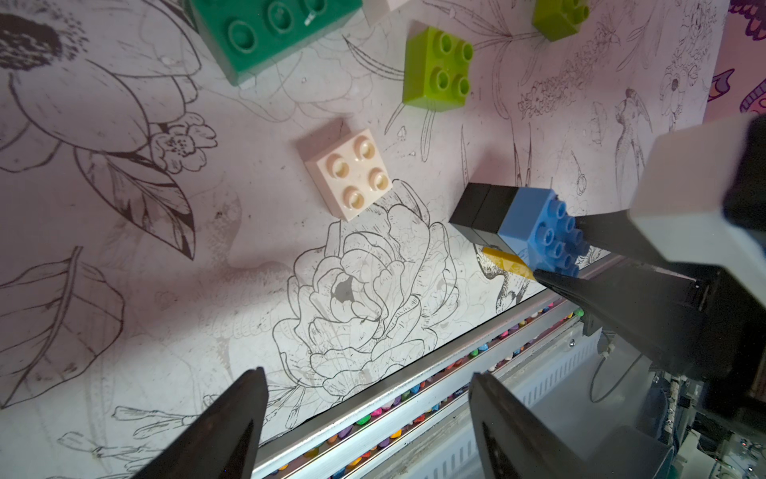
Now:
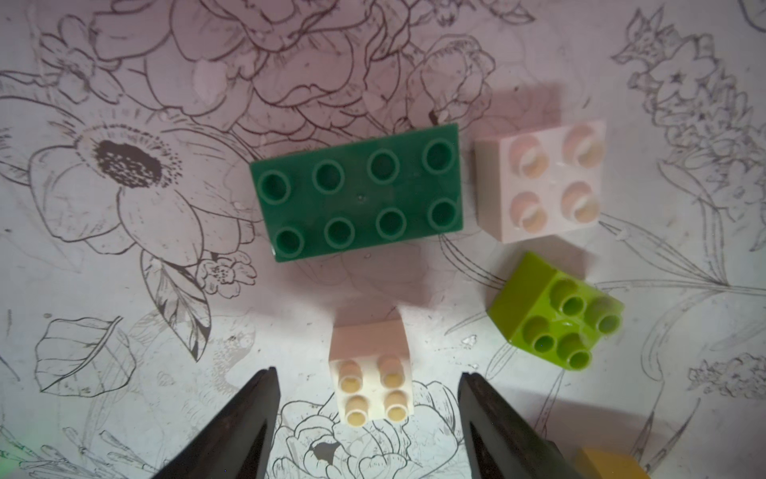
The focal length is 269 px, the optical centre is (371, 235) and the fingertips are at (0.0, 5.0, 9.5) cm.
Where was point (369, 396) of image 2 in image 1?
[357, 184]
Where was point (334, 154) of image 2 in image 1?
out of view
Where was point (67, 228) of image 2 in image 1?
out of view
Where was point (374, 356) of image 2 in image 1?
[349, 141]
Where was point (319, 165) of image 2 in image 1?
out of view
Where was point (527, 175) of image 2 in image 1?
out of view
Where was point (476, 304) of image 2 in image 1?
[394, 99]
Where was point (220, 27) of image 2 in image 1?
out of view
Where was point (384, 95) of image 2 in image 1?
out of view
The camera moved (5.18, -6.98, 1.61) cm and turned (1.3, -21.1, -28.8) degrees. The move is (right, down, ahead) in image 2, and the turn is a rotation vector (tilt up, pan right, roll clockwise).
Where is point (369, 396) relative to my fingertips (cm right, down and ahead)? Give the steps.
Match in image 1: (357, 184)
Lens distortion: small
Without the rotation = (357, 184) rotated by (-1.3, 21.1, 28.8) degrees = (482, 212)
Parallax in y = 212 − 396 = -184 px
Pixels from centre = 212 − 235 = -23 px
Depth = (focal length × move down − pixels from centre × move ahead) ÷ parallax = (269 × (-6.98) − (-23) × 1.61) ÷ (-184) = (-1877.62 − (-37.03)) ÷ (-184) = -1840.59 ÷ (-184) = 10.0 cm
Right of the camera ≈ -0.1 cm
Down from the camera ≈ 5.6 cm
From the fingertips = (right, down, depth) − fingertips = (-0.1, 5.6, 10.0) − (0.0, 5.0, 9.5) = (-0.1, 0.6, 0.5) cm
Between the fingers? yes
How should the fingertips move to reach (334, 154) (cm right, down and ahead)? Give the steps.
Match in image 1: out of view, so can't triangulate
Estimated depth ≈ 7.9 cm
Right of the camera ≈ -1.1 cm
Down from the camera ≈ -2.2 cm
From the fingertips = (right, down, depth) − fingertips = (-1.1, -2.2, 7.9) − (0.0, 5.0, 9.5) = (-1.1, -7.2, -1.6) cm
Between the fingers? no
